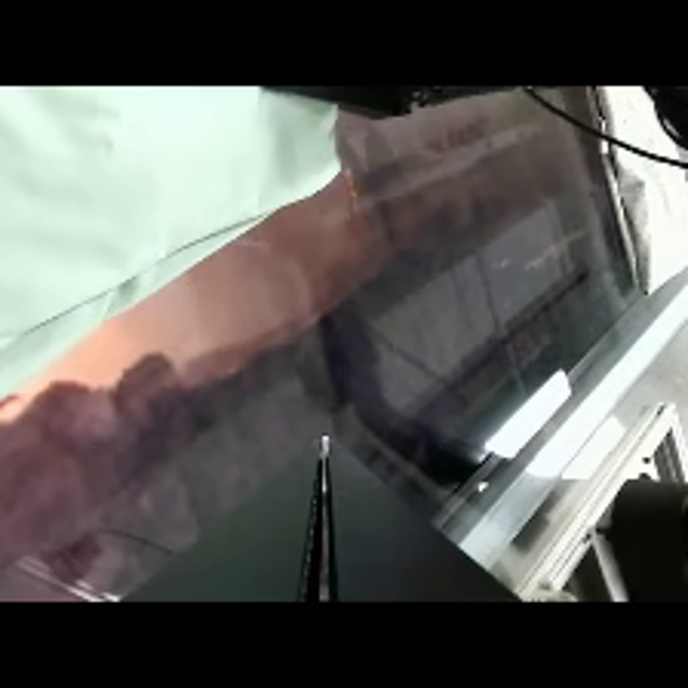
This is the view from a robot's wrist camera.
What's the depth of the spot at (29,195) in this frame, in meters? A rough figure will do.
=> 0.37 meters
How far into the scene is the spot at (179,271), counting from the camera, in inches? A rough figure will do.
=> 18 inches
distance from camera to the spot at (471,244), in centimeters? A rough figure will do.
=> 67 centimeters
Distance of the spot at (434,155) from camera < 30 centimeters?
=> no
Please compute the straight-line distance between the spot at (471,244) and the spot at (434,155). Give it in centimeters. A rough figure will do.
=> 9 centimeters
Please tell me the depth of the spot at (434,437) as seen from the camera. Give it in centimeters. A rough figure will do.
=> 63 centimeters
